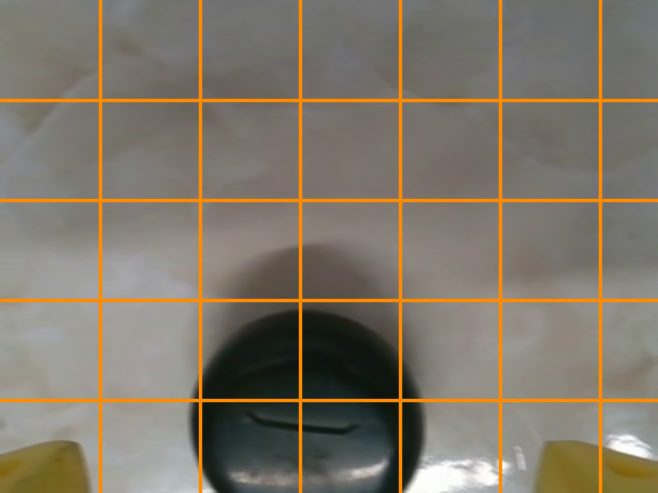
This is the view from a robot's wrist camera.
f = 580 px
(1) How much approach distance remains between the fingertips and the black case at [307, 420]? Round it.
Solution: 0.02 m
